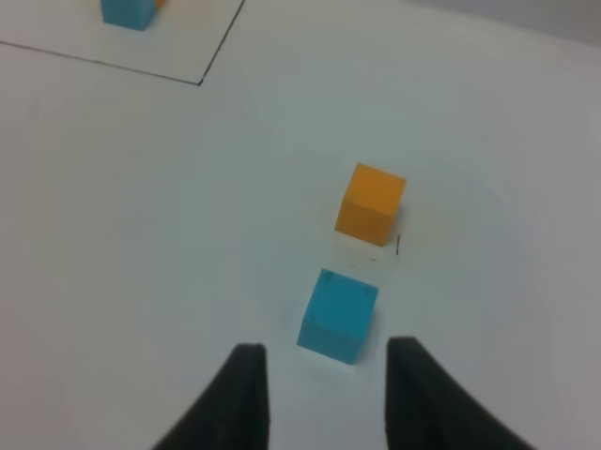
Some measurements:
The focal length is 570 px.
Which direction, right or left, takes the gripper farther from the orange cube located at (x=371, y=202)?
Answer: left
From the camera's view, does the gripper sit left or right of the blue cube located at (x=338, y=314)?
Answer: left
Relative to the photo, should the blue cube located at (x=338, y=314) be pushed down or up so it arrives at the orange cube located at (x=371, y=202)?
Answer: up
